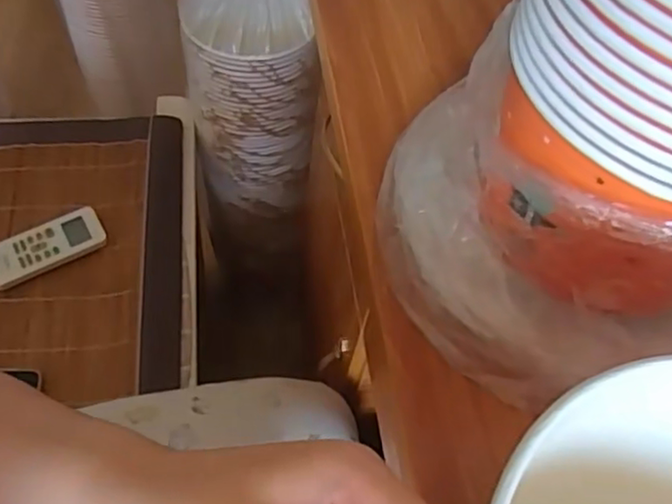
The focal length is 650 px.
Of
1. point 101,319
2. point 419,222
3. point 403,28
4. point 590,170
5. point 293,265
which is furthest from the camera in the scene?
point 293,265

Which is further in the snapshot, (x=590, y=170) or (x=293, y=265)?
(x=293, y=265)

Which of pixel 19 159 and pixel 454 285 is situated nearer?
pixel 454 285

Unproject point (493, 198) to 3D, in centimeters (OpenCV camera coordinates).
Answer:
(7.9, -2.7, 32.7)

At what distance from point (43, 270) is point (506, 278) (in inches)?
22.50

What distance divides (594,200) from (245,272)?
91.9 centimetres

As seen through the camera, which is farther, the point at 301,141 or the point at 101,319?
the point at 301,141

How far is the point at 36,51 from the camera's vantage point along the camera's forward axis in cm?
159.3

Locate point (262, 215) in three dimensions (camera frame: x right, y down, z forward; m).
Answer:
(-0.110, -0.055, 0.962)

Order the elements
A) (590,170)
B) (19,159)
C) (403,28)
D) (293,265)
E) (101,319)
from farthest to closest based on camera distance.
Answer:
(293,265) → (19,159) → (101,319) → (403,28) → (590,170)

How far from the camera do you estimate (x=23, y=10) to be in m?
1.597

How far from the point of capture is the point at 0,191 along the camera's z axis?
30.90 inches

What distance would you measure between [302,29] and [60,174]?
358mm

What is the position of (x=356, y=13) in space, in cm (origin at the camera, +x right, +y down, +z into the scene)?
(1.6, -19.1, 51.0)

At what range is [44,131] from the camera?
82.4cm

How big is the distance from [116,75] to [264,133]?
0.444m

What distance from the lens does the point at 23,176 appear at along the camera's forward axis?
2.616 feet

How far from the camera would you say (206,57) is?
0.730 m

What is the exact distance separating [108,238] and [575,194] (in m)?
0.593

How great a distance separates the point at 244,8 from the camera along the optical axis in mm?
720

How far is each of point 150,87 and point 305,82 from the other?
45.7cm

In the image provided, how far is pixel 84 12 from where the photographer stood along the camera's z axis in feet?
3.221

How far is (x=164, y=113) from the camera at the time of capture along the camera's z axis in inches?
34.43
